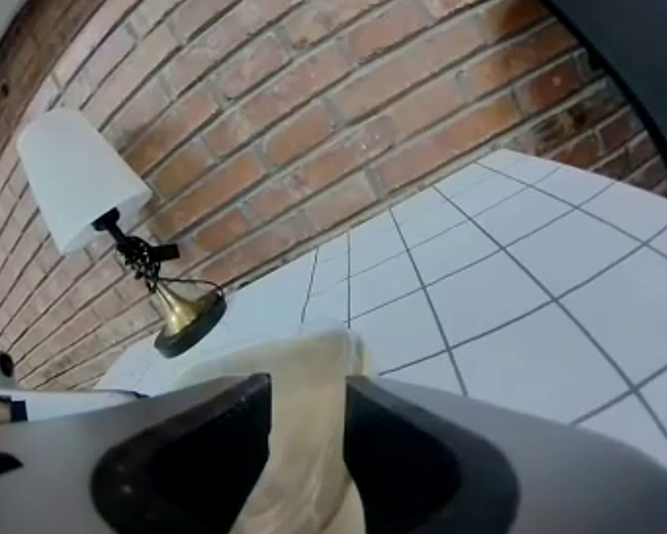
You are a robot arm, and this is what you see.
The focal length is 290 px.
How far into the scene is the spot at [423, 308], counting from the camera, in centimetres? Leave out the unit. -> 21.5
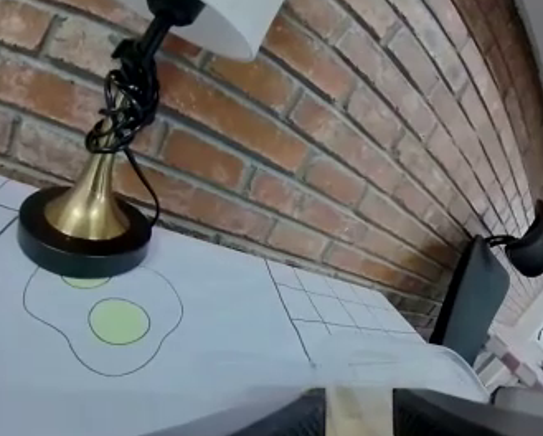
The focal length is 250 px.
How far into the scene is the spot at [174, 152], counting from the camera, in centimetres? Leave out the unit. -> 32.8
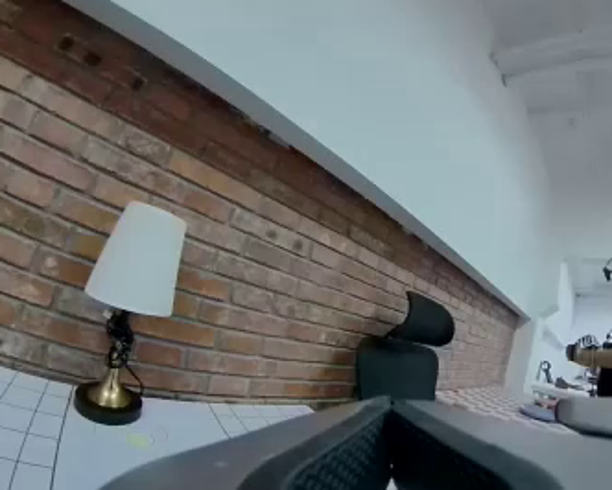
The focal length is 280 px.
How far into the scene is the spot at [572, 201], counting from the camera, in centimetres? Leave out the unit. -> 211.7
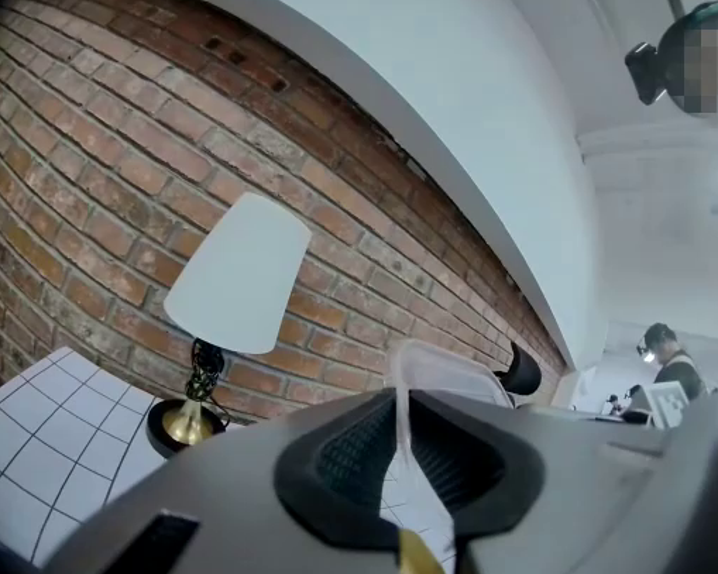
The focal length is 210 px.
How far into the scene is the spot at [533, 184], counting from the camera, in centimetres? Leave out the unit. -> 53.1
